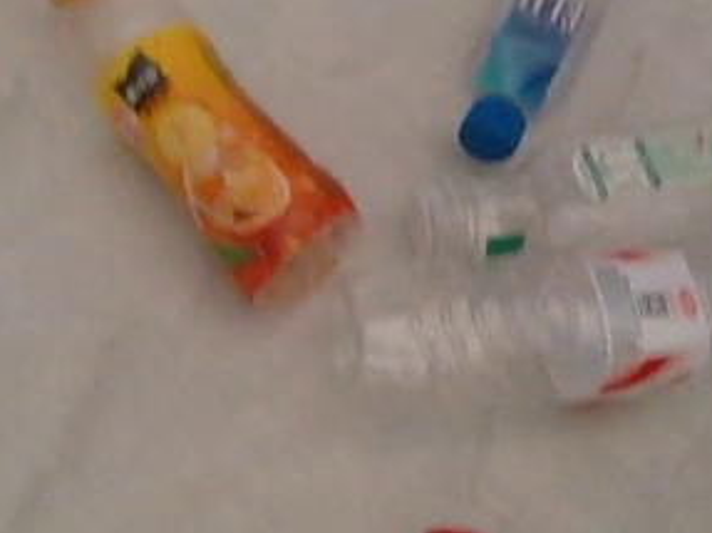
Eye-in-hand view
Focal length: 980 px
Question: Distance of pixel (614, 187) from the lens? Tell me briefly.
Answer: Approximately 45.0 cm.

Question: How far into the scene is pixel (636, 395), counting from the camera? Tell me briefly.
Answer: It's 44.1 cm away.

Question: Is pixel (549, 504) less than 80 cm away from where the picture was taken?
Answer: yes

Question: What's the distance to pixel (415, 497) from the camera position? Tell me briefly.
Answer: That's 42.8 cm.

